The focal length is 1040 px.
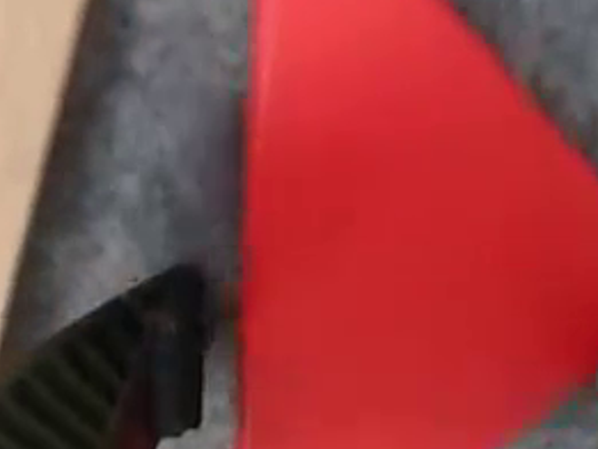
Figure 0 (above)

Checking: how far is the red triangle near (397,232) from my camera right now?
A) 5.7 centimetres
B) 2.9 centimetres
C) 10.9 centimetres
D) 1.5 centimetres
C) 10.9 centimetres

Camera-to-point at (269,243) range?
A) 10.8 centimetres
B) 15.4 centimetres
A) 10.8 centimetres

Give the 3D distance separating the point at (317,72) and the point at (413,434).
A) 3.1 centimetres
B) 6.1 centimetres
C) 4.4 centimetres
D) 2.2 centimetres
C) 4.4 centimetres

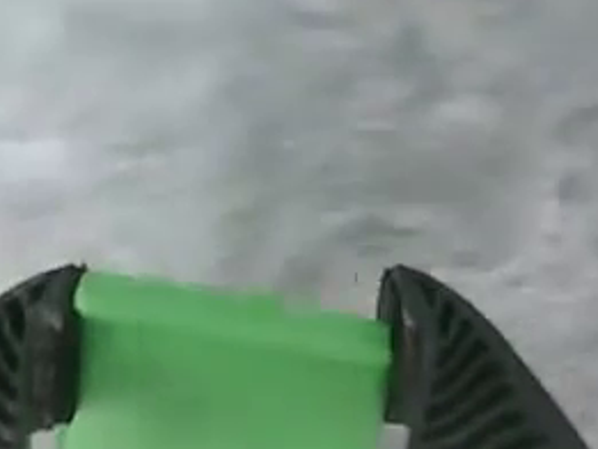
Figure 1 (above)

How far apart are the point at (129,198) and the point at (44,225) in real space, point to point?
1.4 centimetres

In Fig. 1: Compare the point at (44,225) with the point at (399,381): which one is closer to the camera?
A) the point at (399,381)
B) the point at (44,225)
A) the point at (399,381)

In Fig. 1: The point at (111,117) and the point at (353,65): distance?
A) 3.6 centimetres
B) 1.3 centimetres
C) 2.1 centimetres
A) 3.6 centimetres

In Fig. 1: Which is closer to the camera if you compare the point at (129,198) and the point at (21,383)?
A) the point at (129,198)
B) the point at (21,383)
B) the point at (21,383)

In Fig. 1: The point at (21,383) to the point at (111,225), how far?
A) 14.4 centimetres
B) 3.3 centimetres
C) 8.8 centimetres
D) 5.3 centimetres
D) 5.3 centimetres

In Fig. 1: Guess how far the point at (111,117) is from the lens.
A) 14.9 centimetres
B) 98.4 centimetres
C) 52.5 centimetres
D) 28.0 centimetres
A) 14.9 centimetres

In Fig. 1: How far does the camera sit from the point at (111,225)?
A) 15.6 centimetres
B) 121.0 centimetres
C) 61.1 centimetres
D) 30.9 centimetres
A) 15.6 centimetres

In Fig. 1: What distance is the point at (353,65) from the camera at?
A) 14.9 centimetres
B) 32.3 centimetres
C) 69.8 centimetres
A) 14.9 centimetres

